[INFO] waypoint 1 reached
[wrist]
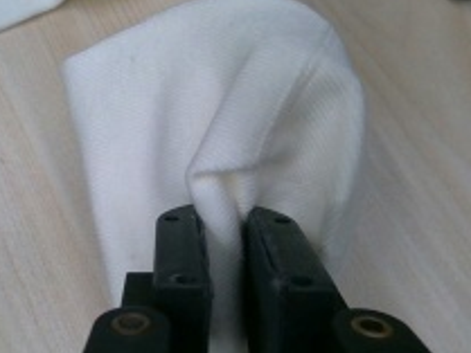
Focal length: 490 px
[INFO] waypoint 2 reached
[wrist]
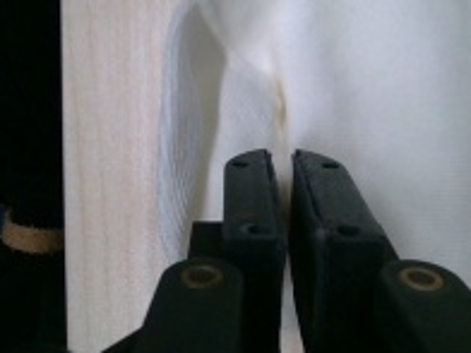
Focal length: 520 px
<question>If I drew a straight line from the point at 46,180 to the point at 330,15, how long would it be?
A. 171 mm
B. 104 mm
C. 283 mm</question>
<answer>A. 171 mm</answer>
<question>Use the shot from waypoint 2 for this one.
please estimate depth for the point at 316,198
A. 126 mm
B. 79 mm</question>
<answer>B. 79 mm</answer>
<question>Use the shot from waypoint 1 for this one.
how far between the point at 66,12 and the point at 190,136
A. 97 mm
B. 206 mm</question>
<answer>A. 97 mm</answer>
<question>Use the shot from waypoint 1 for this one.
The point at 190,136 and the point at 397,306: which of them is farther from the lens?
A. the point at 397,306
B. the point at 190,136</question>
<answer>A. the point at 397,306</answer>
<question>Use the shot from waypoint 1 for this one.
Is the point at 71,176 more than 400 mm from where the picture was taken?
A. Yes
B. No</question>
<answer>B. No</answer>
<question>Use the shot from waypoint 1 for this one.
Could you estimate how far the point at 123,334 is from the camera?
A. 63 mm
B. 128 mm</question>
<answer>A. 63 mm</answer>
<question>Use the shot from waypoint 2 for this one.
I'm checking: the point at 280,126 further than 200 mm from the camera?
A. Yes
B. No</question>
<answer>B. No</answer>
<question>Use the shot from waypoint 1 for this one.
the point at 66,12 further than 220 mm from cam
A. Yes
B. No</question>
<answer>B. No</answer>
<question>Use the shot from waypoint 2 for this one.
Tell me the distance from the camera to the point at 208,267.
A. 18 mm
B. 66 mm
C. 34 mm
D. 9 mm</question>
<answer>B. 66 mm</answer>
